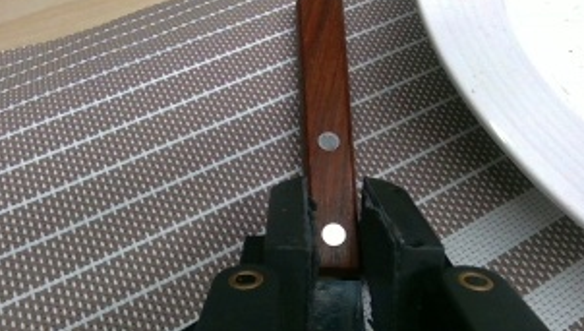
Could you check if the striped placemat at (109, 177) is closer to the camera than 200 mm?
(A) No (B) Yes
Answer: (B) Yes
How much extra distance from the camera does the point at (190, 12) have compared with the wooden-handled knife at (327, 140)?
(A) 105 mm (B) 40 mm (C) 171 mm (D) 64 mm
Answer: (D) 64 mm
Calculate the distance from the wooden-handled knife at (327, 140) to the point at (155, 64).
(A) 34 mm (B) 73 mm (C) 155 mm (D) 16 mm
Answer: (B) 73 mm
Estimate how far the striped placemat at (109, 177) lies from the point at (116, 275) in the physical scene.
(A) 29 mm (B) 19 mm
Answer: (A) 29 mm
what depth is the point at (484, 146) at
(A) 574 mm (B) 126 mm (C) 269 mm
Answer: (B) 126 mm
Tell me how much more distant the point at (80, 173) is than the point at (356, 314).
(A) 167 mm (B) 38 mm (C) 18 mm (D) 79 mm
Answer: (B) 38 mm
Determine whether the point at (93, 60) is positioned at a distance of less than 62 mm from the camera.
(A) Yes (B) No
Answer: (B) No
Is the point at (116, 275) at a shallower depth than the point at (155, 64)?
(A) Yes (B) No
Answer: (A) Yes
